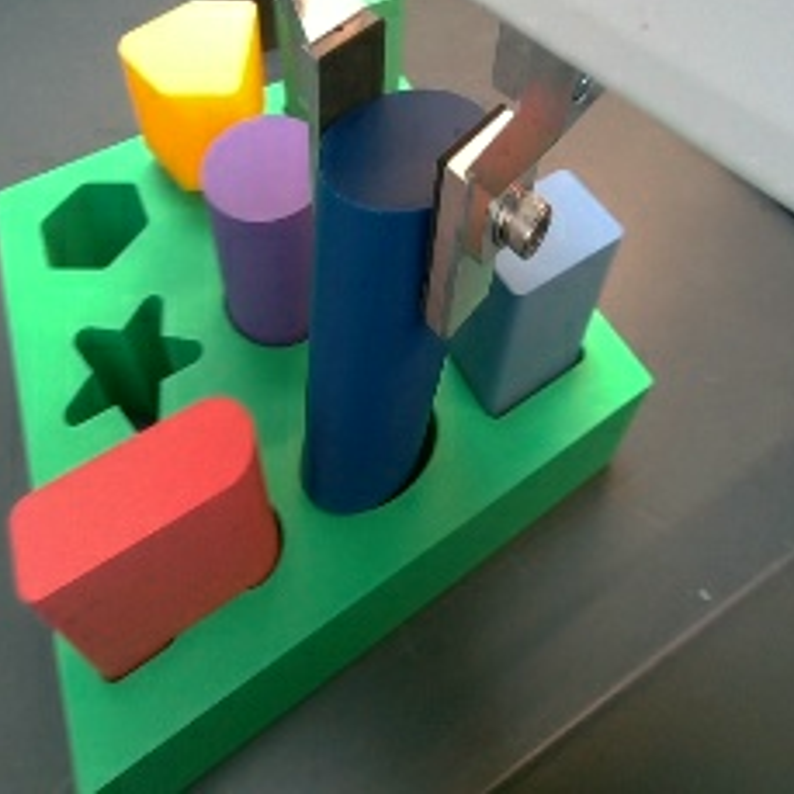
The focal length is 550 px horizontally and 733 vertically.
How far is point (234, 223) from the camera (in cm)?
19.5
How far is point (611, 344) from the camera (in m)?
0.231
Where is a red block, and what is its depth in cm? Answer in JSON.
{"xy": [143, 539], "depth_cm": 13.8}
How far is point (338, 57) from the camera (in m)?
0.133
